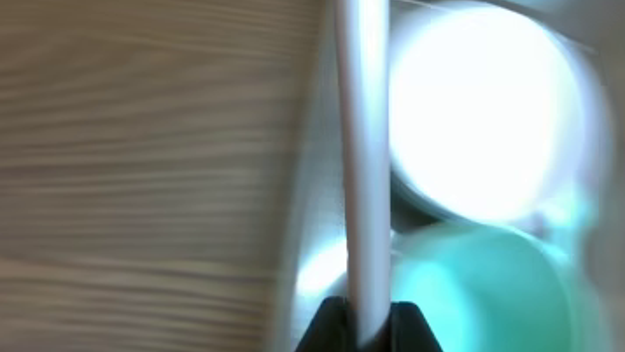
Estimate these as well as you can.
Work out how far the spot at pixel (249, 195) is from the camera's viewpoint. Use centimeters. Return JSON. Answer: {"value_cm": 32.5}
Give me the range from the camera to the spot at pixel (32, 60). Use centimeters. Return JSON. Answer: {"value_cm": 32.9}
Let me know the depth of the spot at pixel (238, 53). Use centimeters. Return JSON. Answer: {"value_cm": 34.2}
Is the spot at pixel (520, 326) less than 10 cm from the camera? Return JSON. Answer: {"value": false}
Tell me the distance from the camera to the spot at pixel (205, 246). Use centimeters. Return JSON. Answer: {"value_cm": 31.8}
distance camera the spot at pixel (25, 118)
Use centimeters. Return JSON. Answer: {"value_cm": 32.3}
